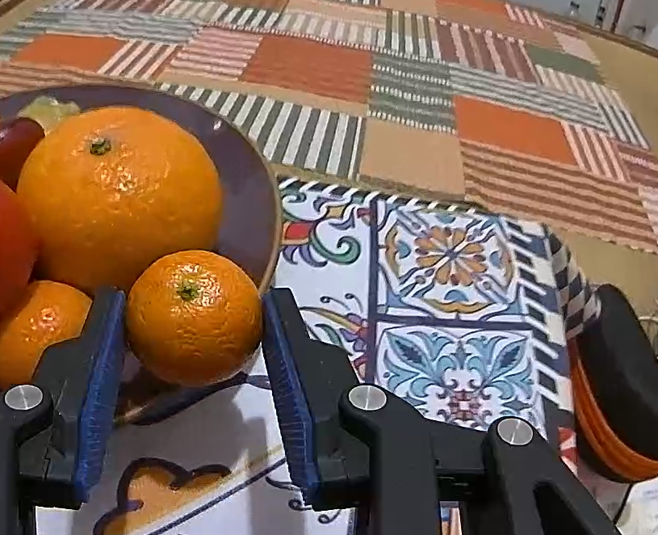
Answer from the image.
Prompt: What is the depth value of the spot at (x=454, y=38)?
Response: 844 millimeters

Prompt: What is the depth value of the spot at (x=612, y=82)?
Response: 847 millimeters

Prompt: What is the depth value of the spot at (x=206, y=169)?
Response: 146 millimeters

